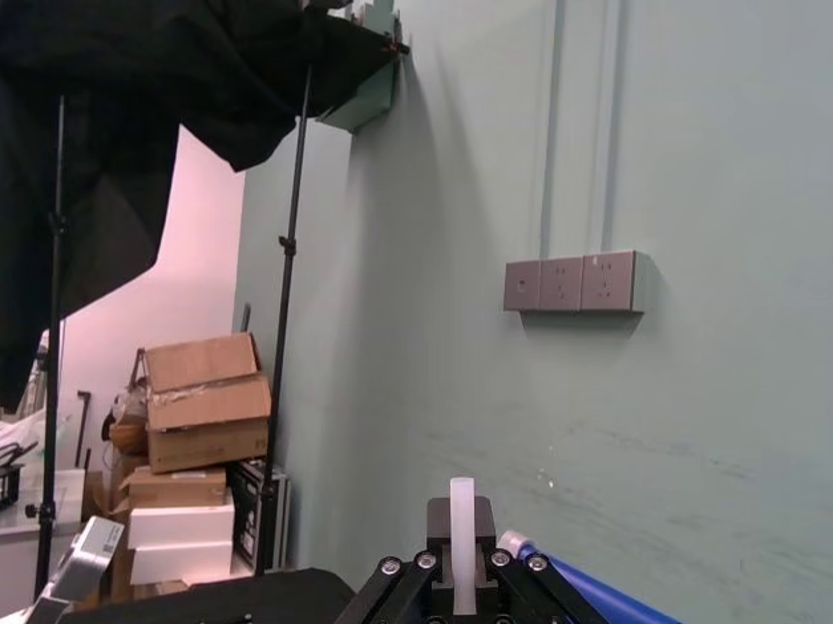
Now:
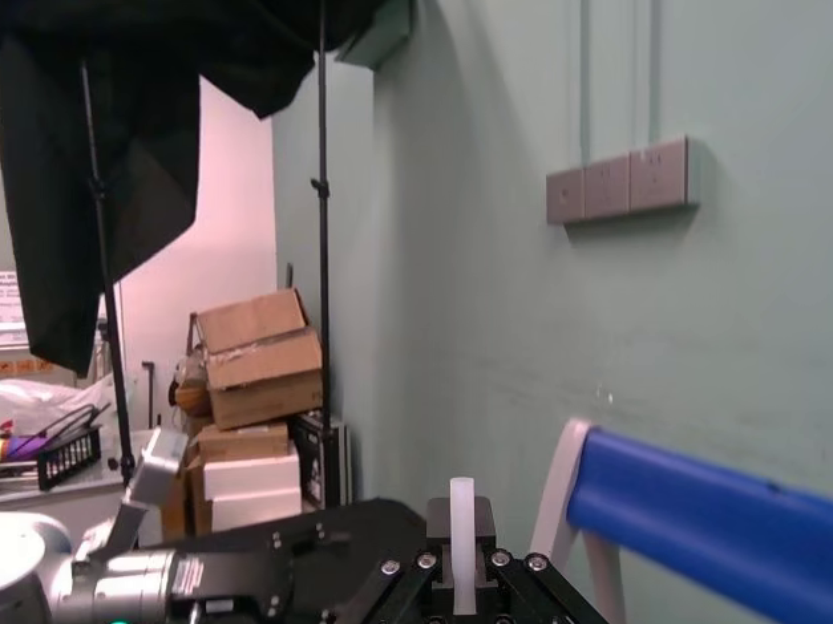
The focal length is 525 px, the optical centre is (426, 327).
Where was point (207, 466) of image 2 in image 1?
[135, 512]
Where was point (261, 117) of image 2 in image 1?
[236, 170]
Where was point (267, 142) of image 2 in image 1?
[239, 186]
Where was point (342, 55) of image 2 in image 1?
[322, 117]
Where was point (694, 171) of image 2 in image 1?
[640, 282]
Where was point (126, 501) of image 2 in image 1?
[46, 595]
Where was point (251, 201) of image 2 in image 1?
[216, 237]
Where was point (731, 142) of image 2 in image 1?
[674, 261]
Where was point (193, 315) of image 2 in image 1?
[140, 350]
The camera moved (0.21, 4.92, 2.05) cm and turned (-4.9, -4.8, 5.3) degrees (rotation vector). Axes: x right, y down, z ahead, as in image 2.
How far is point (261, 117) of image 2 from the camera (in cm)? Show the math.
In image 1: (236, 170)
Lens distortion: small
With the camera's turn undone = (236, 170) rotated by (4.9, 4.8, -5.3) degrees = (264, 141)
Shift in y = 141 - 117 = 24 px
Pixels from centre = 141 - 327 = -186 px
Depth = (focal length * move down - pixels from centre * move ahead) / shift = (525 * 4.92 - (-186) * 2.05) / 24 = (2583 - (-381.3)) / 24 = 2964.3 / 24 = 123.5 cm
